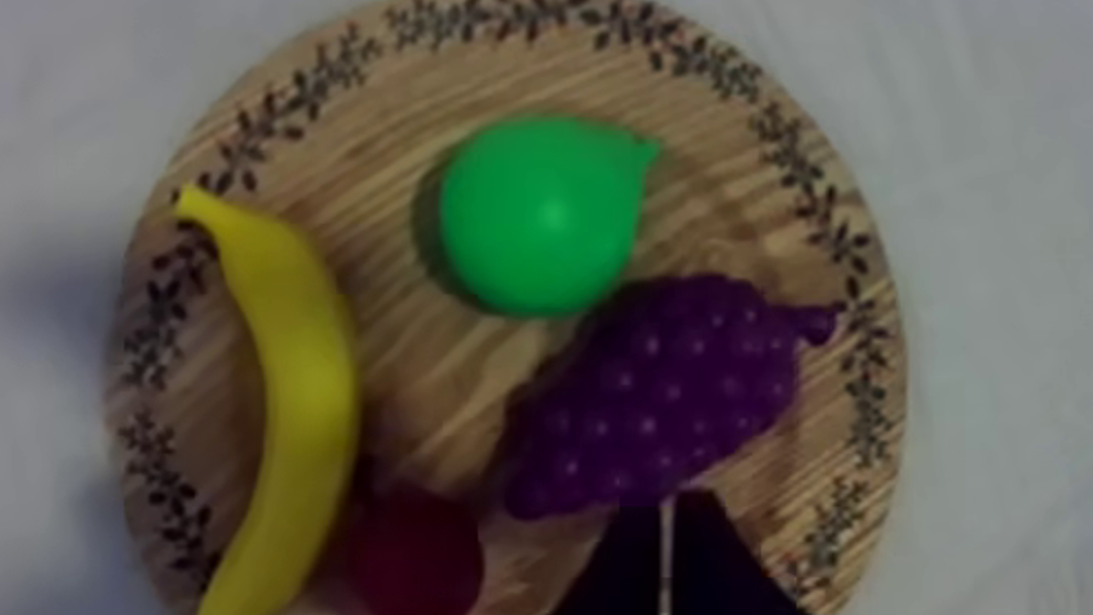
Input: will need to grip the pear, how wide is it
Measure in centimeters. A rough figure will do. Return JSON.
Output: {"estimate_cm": 7}
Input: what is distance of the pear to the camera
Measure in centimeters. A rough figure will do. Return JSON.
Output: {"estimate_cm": 27}
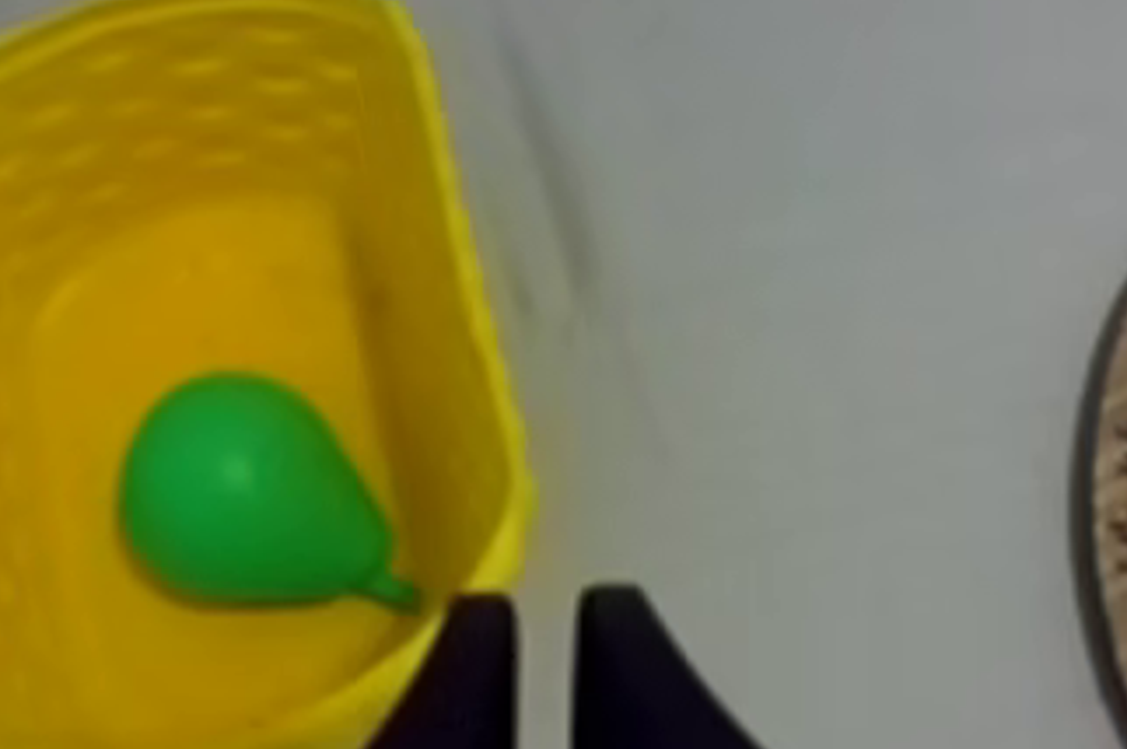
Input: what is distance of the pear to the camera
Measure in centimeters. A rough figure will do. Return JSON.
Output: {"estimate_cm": 38}
